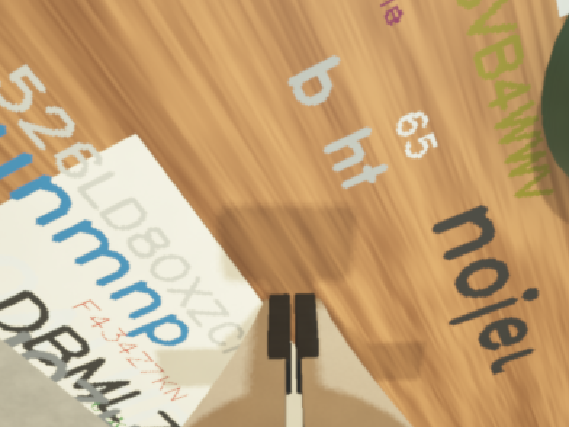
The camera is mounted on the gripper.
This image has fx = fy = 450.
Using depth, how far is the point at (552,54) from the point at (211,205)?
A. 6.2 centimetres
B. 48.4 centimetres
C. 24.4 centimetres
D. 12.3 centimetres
D.
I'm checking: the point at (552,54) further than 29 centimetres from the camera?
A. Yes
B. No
B.
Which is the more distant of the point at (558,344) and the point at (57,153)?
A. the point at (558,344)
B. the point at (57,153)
A.
